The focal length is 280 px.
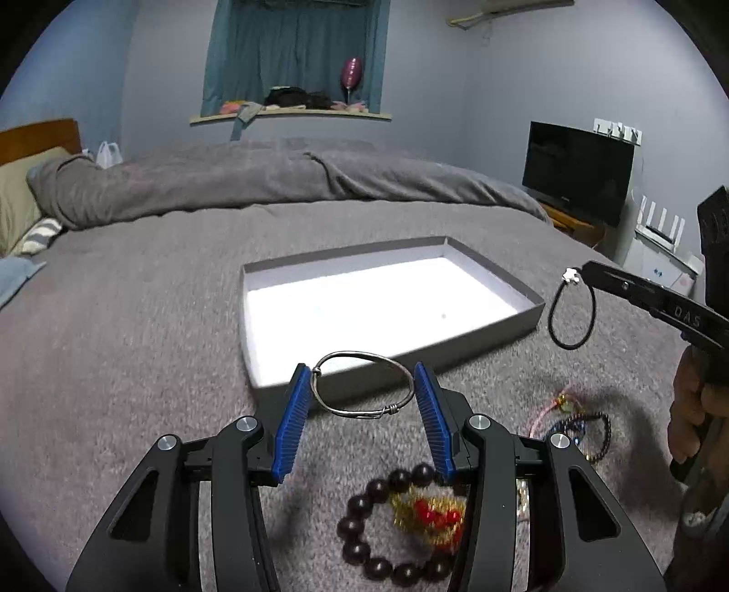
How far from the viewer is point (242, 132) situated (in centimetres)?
171.8

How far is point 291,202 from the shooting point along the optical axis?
2.183 feet

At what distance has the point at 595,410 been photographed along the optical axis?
0.564ft

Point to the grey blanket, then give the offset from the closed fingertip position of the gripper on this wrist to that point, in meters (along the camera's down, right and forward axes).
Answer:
[137,328], offset (-0.004, -0.254, 0.106)

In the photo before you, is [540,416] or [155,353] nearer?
[540,416]

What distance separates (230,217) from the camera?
0.555 metres

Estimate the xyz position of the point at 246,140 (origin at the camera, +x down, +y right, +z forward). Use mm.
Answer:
(-723, -537, 1039)

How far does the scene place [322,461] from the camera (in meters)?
0.154

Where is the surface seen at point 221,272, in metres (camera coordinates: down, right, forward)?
(-0.040, -0.200, 0.353)

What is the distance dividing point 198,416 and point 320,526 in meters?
0.120

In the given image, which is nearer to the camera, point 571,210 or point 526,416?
point 526,416

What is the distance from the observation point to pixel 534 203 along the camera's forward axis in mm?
807

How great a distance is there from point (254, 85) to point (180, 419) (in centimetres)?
282.5

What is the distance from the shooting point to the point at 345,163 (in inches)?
27.01

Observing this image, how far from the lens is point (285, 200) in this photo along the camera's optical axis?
654 millimetres

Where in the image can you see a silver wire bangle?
(360, 387)

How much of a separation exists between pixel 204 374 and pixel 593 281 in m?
0.316

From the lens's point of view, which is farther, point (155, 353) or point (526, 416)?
point (155, 353)

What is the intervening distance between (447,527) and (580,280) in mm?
466
